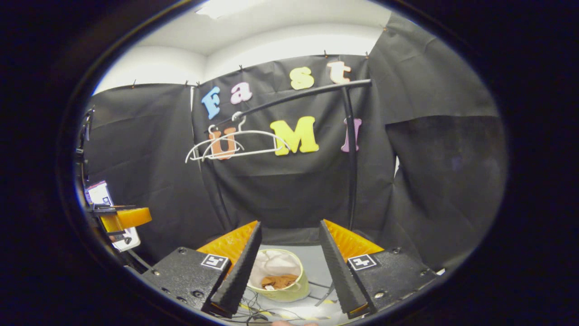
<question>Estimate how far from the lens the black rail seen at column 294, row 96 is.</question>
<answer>34.7 cm</answer>
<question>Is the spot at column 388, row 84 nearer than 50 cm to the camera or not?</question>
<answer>no</answer>
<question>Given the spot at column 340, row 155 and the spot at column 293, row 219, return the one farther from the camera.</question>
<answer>the spot at column 293, row 219</answer>
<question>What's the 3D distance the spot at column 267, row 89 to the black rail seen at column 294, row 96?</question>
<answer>96.0 cm</answer>
